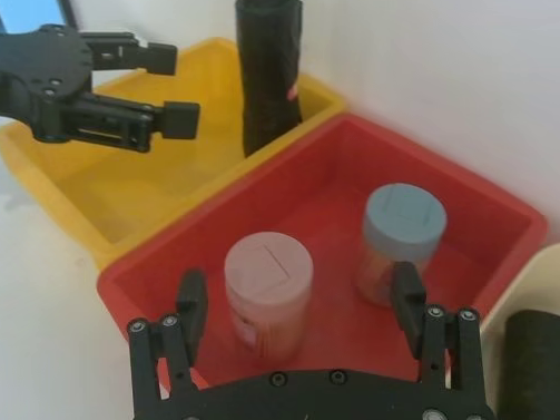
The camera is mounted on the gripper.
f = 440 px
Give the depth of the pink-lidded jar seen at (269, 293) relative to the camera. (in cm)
23.4
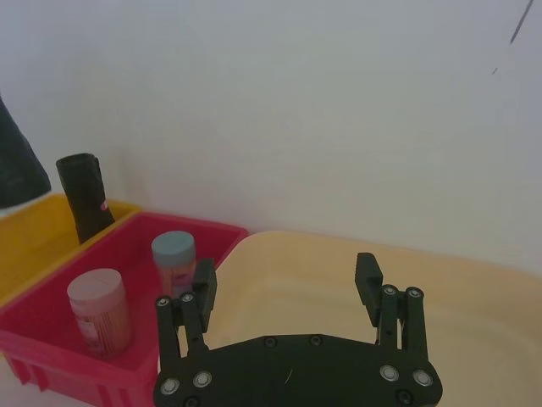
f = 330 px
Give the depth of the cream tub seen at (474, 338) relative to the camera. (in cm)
35.3
